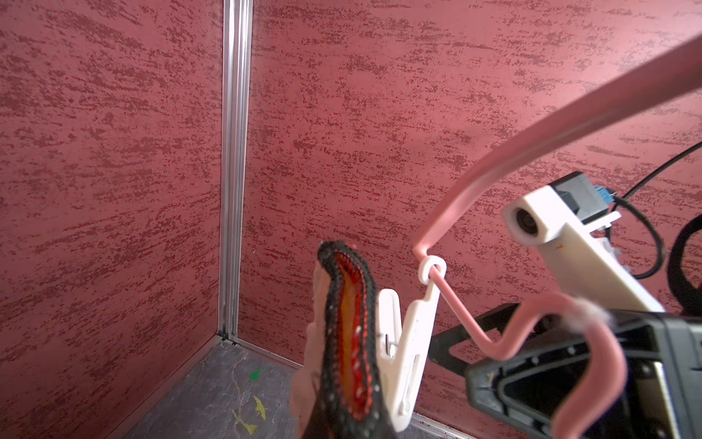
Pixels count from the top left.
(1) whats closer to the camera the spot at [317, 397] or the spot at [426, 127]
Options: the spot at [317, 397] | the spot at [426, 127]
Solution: the spot at [317, 397]
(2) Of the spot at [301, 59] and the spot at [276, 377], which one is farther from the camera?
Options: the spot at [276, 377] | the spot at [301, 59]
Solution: the spot at [276, 377]
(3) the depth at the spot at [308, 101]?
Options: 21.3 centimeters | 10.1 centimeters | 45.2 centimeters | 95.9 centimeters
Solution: 45.2 centimeters
